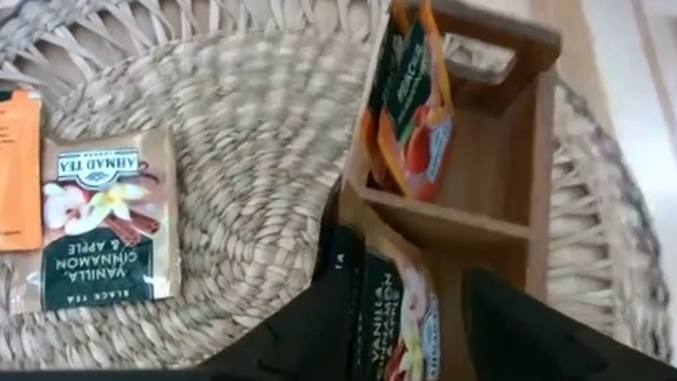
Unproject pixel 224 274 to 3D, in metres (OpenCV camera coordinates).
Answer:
(-0.049, 0.036, 0.189)

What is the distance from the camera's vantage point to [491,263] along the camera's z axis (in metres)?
0.17

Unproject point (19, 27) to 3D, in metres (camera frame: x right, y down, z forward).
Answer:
(-0.156, -0.080, 0.228)

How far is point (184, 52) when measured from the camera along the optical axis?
231 mm

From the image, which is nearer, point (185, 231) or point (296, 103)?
point (185, 231)

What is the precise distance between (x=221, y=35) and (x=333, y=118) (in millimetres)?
75

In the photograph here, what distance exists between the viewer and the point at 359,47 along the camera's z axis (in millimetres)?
243

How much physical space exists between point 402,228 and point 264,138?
0.294 ft

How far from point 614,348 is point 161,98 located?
214 mm

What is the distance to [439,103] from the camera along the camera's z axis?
7.09 inches

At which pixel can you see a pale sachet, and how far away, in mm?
(398, 337), 139 mm

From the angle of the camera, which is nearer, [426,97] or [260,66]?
[426,97]

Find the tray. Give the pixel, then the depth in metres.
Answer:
(514, 203), 0.174 metres

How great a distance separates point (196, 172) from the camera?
20.6 cm

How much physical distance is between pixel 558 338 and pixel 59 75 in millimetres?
241

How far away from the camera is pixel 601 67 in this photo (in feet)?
0.85

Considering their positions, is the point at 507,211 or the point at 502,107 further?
the point at 502,107

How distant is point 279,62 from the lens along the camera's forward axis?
23.4cm

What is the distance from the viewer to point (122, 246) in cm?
18.6
